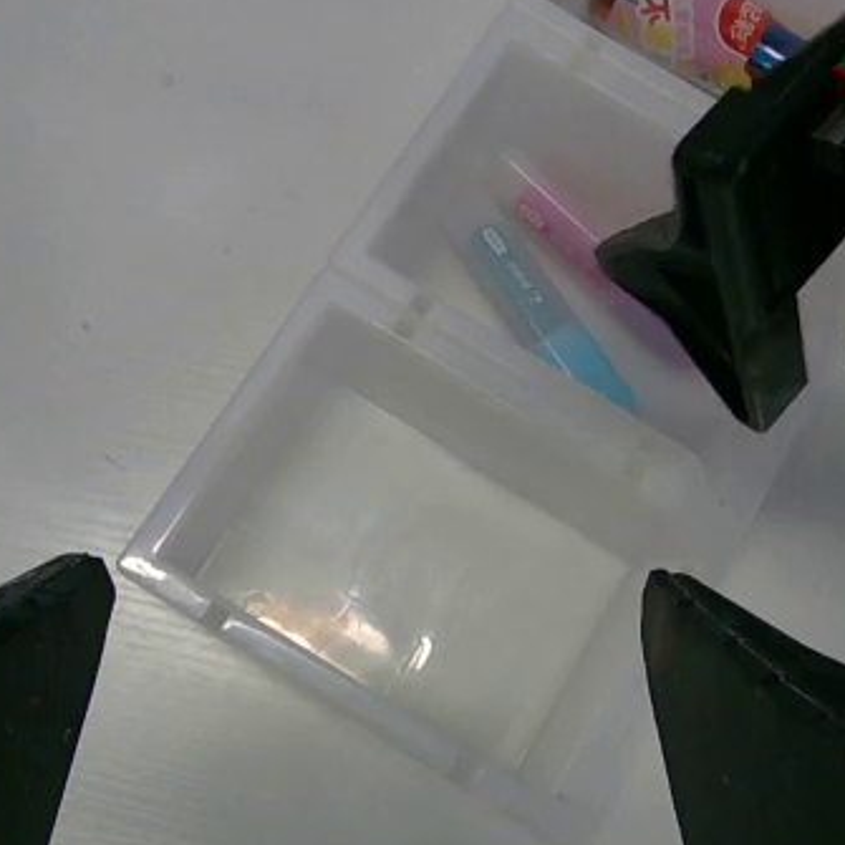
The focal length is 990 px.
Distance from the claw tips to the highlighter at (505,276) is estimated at 0.272 m.
